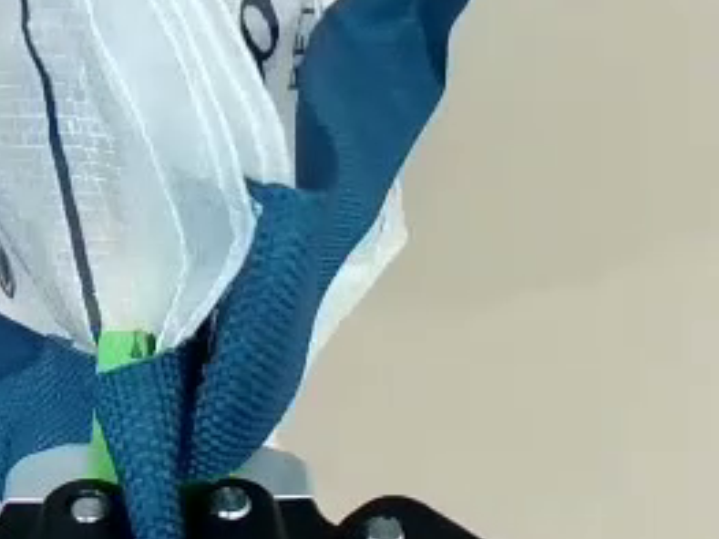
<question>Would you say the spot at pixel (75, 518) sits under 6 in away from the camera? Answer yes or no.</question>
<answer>Yes</answer>
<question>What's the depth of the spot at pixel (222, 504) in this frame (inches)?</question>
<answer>It's about 4.5 in away.</answer>
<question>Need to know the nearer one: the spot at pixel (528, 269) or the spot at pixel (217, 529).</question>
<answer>Going with the spot at pixel (217, 529).</answer>
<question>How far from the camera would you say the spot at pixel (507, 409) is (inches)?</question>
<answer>The spot at pixel (507, 409) sits about 18.9 in away.</answer>
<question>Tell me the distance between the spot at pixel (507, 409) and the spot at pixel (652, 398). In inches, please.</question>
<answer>That's roughly 3.3 in.</answer>
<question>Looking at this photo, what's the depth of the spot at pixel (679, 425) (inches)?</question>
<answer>Depth: 20.3 in.</answer>
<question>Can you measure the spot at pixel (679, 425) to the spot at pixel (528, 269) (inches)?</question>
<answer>Looks like 5.6 in.</answer>
